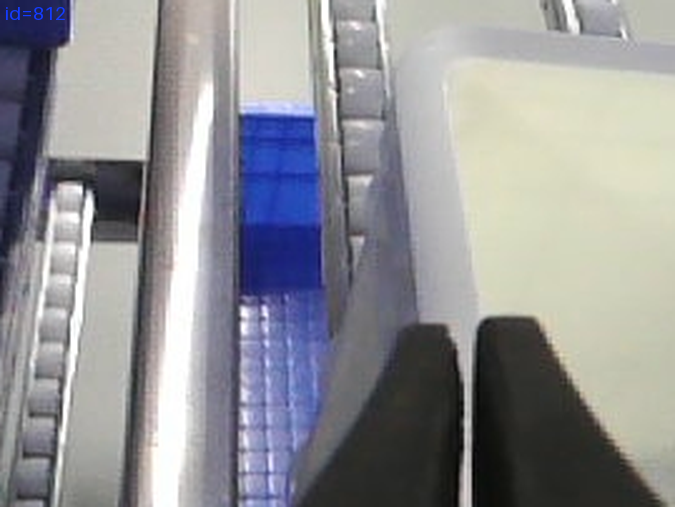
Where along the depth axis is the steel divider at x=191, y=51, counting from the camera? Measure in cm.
60.1

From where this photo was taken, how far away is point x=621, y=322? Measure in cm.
41.5

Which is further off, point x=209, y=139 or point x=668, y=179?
point x=209, y=139

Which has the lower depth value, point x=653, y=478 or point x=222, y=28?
point x=653, y=478

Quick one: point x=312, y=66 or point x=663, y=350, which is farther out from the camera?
point x=312, y=66

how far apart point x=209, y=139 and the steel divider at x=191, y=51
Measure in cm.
6.4

